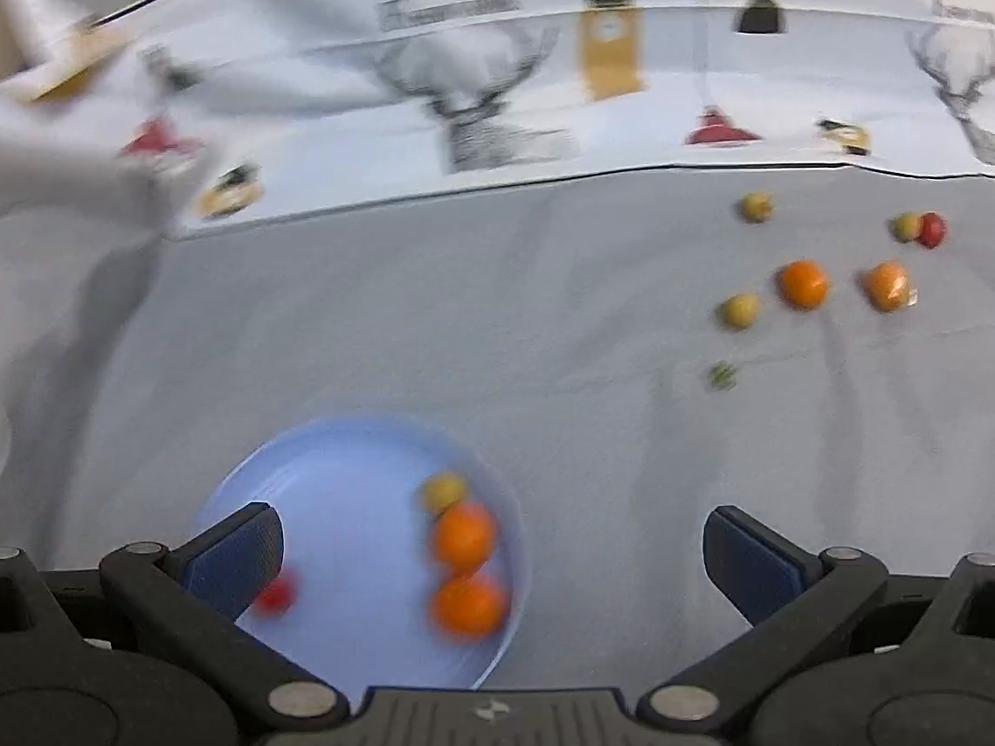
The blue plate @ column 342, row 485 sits 39 centimeters from the camera.
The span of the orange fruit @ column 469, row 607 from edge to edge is 4 centimeters.
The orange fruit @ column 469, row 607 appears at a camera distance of 33 centimeters.
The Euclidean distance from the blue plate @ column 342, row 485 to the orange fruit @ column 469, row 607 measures 12 centimeters.
